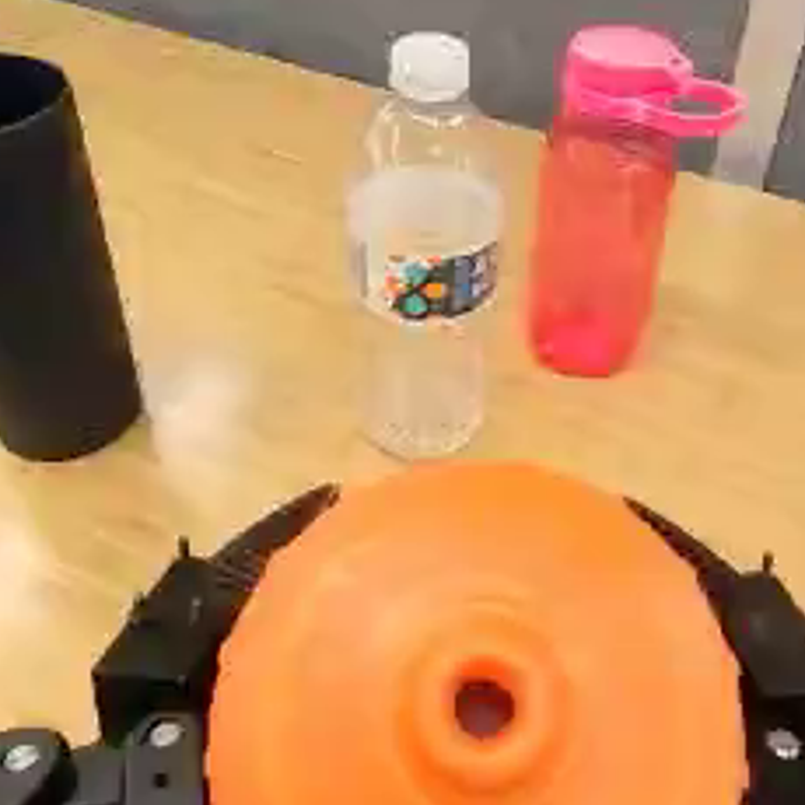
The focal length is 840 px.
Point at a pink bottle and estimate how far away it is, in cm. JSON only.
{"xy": [631, 96], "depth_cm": 36.3}
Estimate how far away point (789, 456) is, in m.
0.424
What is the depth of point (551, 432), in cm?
43.1
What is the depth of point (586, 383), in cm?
46.0
